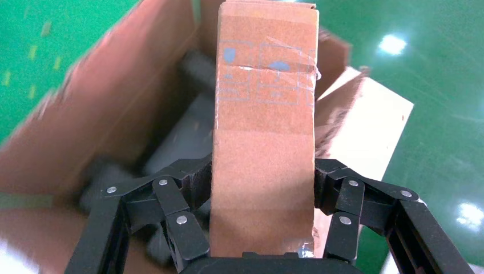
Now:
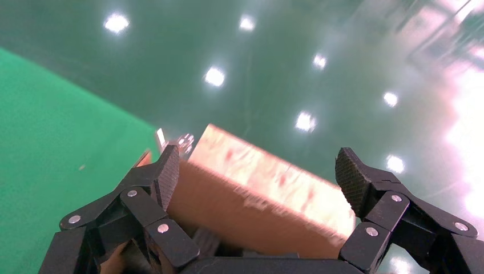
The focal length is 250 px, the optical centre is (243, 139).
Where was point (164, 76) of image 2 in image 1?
out of view
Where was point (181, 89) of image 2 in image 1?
out of view
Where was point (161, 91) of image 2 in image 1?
out of view
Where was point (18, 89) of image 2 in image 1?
out of view
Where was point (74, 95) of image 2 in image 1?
out of view
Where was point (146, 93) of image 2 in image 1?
out of view
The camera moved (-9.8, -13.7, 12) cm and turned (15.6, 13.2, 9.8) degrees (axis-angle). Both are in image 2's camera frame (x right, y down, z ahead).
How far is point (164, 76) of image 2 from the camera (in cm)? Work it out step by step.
Match in image 1: out of view, so can't triangulate
Depth: about 54.3 cm
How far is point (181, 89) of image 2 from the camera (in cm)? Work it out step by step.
Match in image 1: out of view, so can't triangulate
Depth: about 53.9 cm
